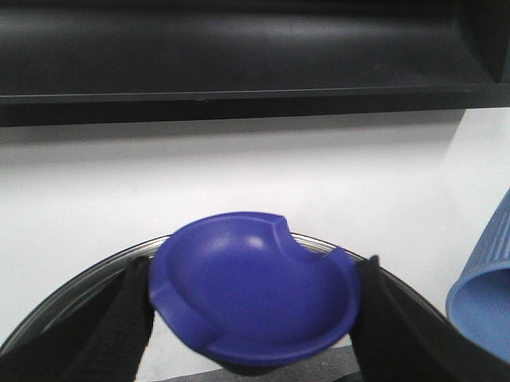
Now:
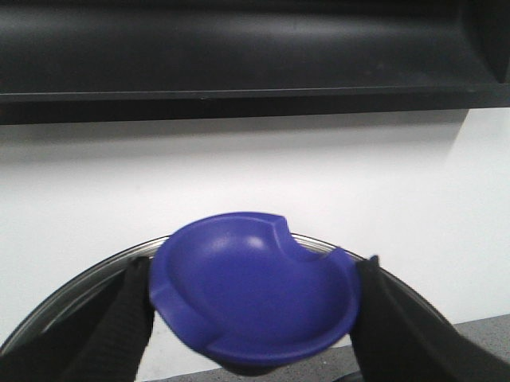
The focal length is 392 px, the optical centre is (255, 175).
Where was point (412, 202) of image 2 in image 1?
[410, 202]
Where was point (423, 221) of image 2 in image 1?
[422, 221]
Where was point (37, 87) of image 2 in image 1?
[36, 89]
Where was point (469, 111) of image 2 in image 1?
[466, 111]
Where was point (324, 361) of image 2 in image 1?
[323, 362]
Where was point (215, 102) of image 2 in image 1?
[212, 103]
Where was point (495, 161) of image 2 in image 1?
[493, 160]
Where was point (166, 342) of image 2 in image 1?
[166, 342]
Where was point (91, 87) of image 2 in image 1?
[89, 88]
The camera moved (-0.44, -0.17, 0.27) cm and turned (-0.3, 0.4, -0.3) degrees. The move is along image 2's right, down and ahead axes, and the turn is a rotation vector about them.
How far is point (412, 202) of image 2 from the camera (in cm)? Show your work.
Same point in image 1: (410, 202)
Lens distortion: small
Without the rotation = (410, 202) rotated by (0.3, -0.4, 0.3) degrees = (407, 201)
Shift in x = 407 - 412 = -5 px, too small to triangulate
Estimated depth ≈ 45.8 cm
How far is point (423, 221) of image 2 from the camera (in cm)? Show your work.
Same point in image 1: (422, 221)
Lens distortion: small
Without the rotation = (422, 221) rotated by (0.3, -0.4, 0.3) degrees = (418, 220)
Shift in x = 418 - 423 = -5 px, too small to triangulate
Estimated depth ≈ 46.9 cm
